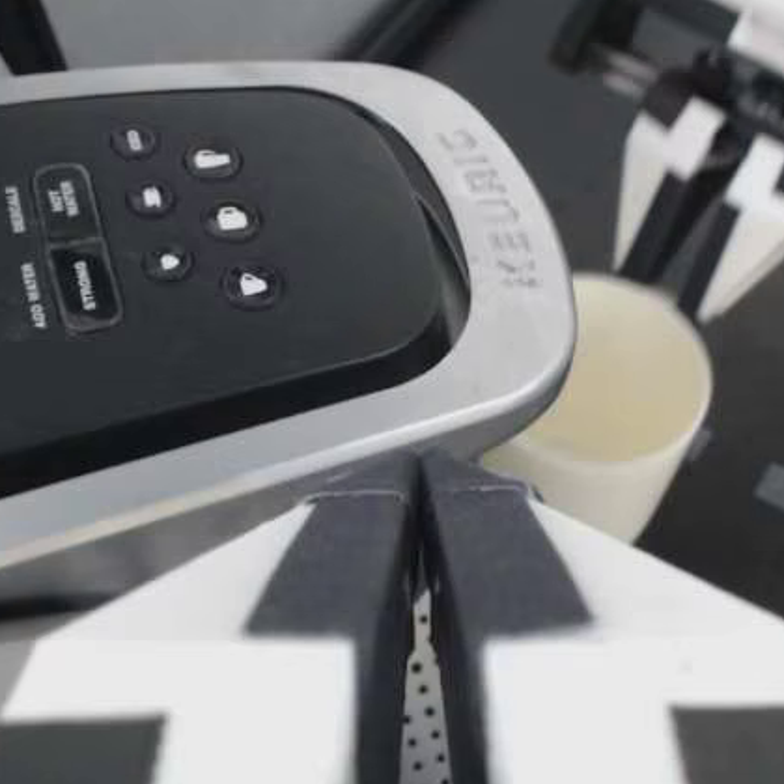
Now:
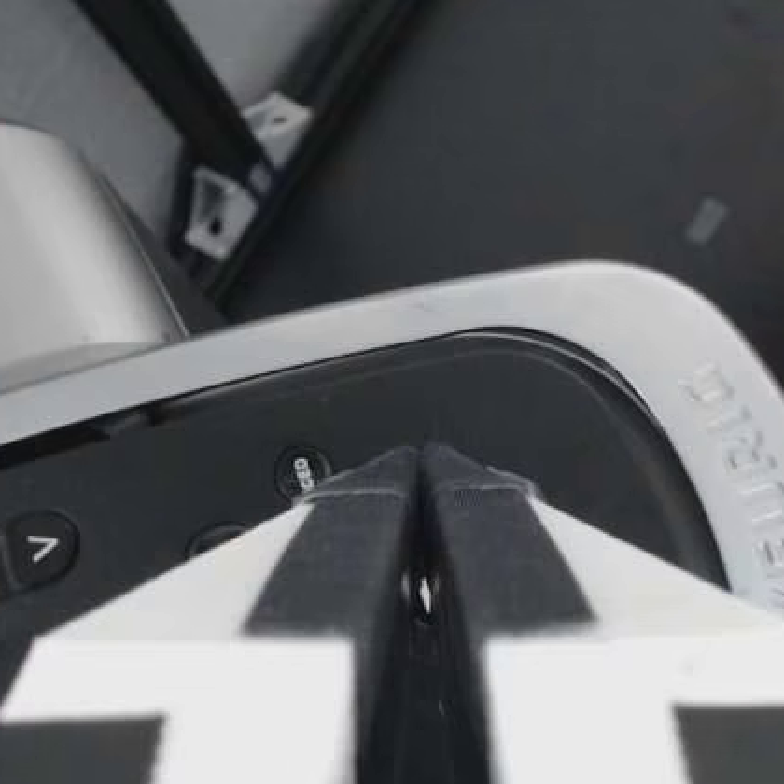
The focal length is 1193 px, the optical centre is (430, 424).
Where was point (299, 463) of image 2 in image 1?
[132, 135]
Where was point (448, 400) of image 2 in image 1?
[254, 113]
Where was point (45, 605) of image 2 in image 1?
out of view
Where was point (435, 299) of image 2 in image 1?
[252, 65]
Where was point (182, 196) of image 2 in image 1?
hidden
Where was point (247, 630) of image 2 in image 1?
on the gripper
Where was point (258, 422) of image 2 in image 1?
[103, 110]
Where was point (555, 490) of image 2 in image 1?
[331, 171]
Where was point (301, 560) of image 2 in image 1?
on the gripper
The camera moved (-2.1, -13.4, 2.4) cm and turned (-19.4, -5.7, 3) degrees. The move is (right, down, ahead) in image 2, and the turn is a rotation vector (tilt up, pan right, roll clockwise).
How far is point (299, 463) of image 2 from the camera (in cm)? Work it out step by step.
Match in image 1: (132, 135)
Lens distortion: small
Corrected for the turn = (132, 135) rotated by (19.4, 5.7, -3) degrees = (193, -322)
Shift in y = -322 - 463 = -785 px
Pixels from centre = -322 - 424 = -746 px
Depth = (focal length * move down - pixels from centre * move ahead) / shift = (1193 * (-13.4) - (-746) * 2.4) / (-785) = (-15986.2 - (-1790.4)) / (-785) = -14195.8 / (-785) = 18.1 cm
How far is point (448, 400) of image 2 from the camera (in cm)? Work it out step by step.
Match in image 1: (254, 113)
Lens distortion: small
Corrected for the turn = (254, 113) rotated by (19.4, 5.7, -3) degrees = (326, -365)
Shift in y = -365 - 400 = -765 px
Pixels from centre = -365 - 424 = -789 px
Depth = (focal length * move down - pixels from centre * move ahead) / shift = (1193 * (-13.4) - (-789) * 2.4) / (-765) = (-15986.2 - (-1893.6)) / (-765) = -14092.6 / (-765) = 18.4 cm
